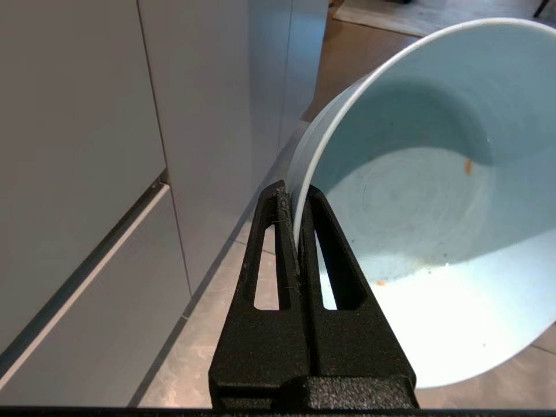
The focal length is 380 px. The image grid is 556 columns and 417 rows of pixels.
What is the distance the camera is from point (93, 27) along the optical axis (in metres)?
0.307

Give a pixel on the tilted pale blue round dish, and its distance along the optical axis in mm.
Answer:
(467,202), 203 mm

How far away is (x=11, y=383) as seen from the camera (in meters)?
0.325

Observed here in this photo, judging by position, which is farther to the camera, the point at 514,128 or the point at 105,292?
the point at 105,292

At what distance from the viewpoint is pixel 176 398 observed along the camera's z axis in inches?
27.66

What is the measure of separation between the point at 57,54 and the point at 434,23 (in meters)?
2.220

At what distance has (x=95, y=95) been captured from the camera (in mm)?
332

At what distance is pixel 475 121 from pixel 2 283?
1.163ft

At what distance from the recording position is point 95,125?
1.120ft

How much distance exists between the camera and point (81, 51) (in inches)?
11.90

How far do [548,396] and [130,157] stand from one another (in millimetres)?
903

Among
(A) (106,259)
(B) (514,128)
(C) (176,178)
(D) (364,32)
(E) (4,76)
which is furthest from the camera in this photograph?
(D) (364,32)

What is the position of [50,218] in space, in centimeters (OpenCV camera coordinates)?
(-20.4, 0.9, 32.3)

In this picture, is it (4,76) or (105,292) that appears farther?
(105,292)

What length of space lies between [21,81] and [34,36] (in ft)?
0.112

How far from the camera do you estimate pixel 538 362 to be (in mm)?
818

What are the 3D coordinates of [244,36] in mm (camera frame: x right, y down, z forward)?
(-54, -270, 588)

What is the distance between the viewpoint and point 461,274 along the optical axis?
0.200m
